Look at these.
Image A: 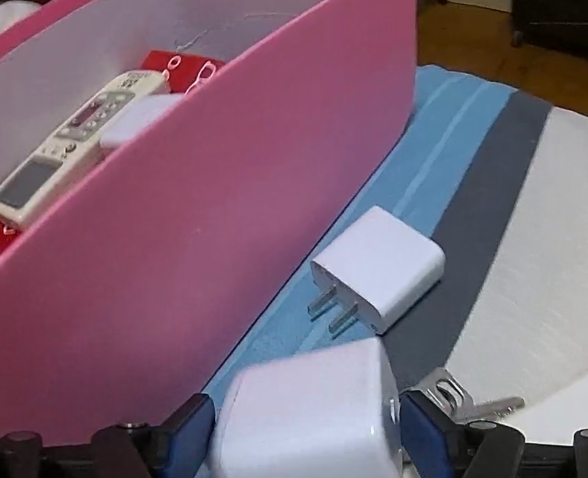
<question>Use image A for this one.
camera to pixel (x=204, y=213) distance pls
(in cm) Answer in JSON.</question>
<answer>{"value_cm": 16.3}</answer>
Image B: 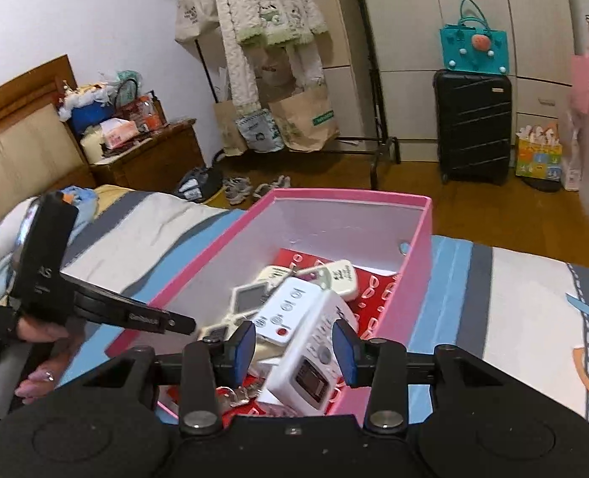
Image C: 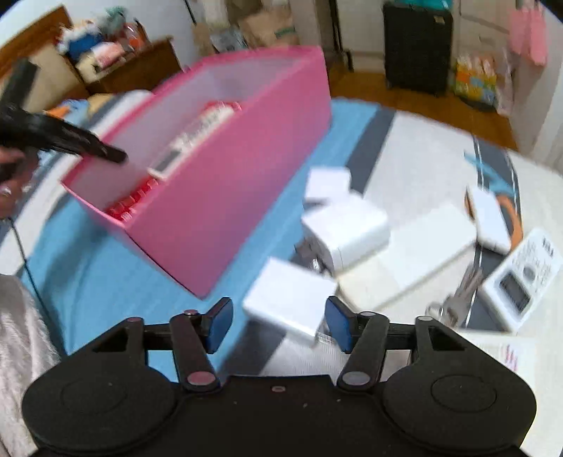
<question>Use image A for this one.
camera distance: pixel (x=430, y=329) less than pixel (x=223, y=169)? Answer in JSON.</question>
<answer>{"value": false}</answer>
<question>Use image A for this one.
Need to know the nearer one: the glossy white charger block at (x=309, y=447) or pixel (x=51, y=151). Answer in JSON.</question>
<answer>{"value": "glossy white charger block at (x=309, y=447)"}</answer>
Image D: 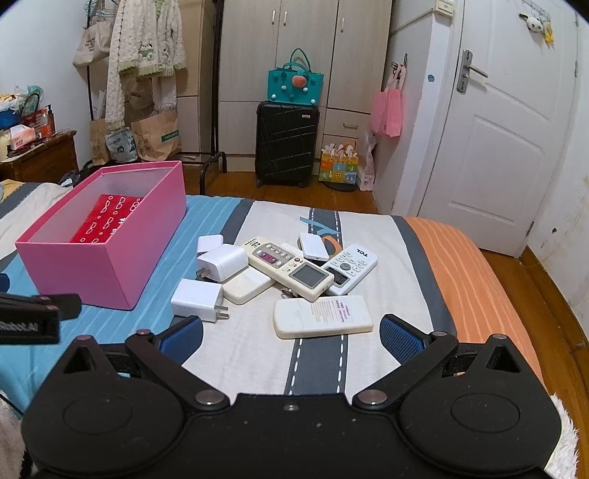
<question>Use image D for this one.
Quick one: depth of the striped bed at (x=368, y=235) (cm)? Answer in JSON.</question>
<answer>{"value_cm": 49.2}</answer>
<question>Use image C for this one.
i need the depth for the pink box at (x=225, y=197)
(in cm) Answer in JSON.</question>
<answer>{"value_cm": 20.2}</answer>
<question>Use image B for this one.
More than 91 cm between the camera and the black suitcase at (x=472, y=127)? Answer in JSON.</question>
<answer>{"value": true}</answer>
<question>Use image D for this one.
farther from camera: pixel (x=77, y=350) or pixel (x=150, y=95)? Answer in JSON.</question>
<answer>{"value": "pixel (x=150, y=95)"}</answer>
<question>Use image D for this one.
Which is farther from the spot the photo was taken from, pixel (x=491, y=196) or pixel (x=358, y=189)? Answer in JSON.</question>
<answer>{"value": "pixel (x=358, y=189)"}</answer>
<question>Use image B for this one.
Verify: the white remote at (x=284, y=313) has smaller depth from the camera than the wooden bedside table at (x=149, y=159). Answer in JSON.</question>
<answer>{"value": true}</answer>
